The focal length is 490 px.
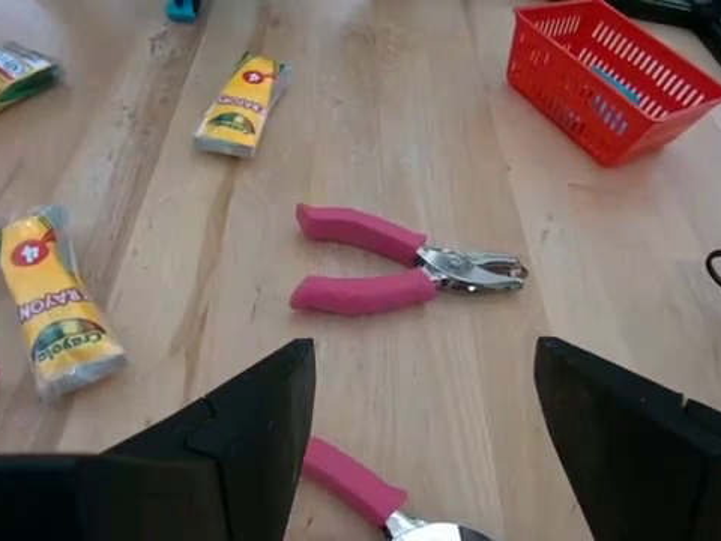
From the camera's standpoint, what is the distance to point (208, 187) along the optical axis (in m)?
0.29

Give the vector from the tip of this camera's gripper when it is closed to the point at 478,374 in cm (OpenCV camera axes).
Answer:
(4.6, 3.4, 13.7)

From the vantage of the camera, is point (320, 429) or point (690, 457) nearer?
point (690, 457)

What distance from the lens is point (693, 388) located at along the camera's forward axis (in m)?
0.26

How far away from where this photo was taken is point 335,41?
0.42 metres

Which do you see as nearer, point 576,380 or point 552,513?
point 576,380

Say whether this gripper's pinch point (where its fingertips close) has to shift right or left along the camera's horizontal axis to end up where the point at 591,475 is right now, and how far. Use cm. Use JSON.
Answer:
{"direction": "right", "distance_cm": 2.5}

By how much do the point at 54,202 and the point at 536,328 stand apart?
27.3 centimetres

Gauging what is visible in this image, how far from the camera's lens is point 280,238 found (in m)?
0.28

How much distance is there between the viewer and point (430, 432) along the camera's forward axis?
0.735ft

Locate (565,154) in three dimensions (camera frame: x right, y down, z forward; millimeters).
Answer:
(160, -90, 373)

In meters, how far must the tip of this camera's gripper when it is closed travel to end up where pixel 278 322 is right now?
0.15

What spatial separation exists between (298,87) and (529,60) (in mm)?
188

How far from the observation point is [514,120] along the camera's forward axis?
388 mm

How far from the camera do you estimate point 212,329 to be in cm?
23.8

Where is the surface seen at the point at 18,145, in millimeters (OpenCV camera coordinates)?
(-198, -73, 288)

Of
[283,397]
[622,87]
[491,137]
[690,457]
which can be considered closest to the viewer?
[690,457]

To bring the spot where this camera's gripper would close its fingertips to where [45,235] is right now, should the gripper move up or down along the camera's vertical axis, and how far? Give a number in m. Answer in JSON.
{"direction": "up", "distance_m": 0.036}

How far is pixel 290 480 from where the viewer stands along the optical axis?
3.45 inches

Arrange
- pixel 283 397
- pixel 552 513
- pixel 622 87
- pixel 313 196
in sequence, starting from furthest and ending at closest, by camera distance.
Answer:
pixel 622 87 → pixel 313 196 → pixel 552 513 → pixel 283 397

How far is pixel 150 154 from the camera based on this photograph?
0.30m

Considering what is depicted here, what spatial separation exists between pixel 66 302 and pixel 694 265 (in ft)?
1.21

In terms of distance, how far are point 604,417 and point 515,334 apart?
193 millimetres

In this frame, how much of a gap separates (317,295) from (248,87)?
0.16 meters

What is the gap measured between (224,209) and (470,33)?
1.056 feet

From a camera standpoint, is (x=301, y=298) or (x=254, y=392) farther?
(x=301, y=298)

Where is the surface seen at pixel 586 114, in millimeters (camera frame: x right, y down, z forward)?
(173, -119, 365)
